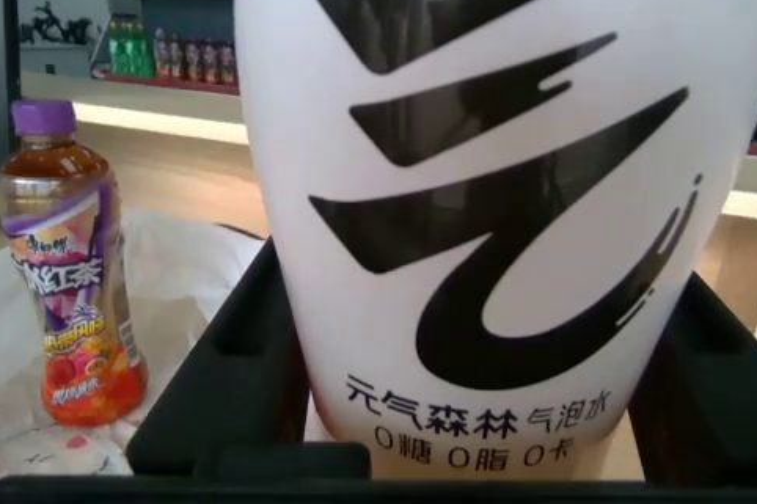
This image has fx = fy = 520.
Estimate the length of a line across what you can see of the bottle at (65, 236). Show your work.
Actual span ≈ 21.5 cm
Endpoints: (33, 101), (109, 421)
Apparent span = sqrt((109 - 33)^2 + (421 - 101)^2) = 329 px
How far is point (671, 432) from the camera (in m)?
0.079
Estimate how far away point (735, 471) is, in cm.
6.4
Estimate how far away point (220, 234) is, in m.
0.439
